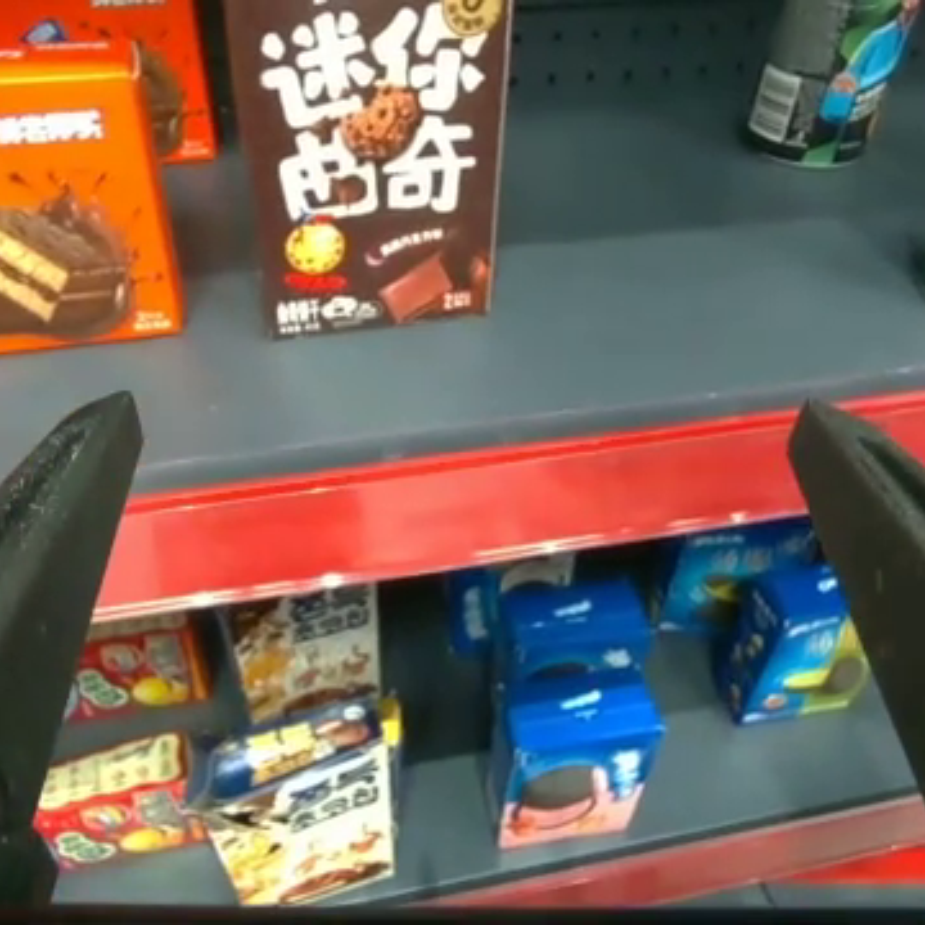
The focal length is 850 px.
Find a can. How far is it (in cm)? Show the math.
Position in the image: (823, 111)
Opposite edges: (772, 51), (883, 92)
Size in pixels = √((883 − 772)² + (92 − 51)²) = 118 px
True size ≈ 6.0 cm
Depth = focal length × true size / size in pixels = 850 × 6.0 / 118 = 43.2 cm
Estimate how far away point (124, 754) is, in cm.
56.8
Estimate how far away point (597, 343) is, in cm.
33.8
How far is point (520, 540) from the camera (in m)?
0.309
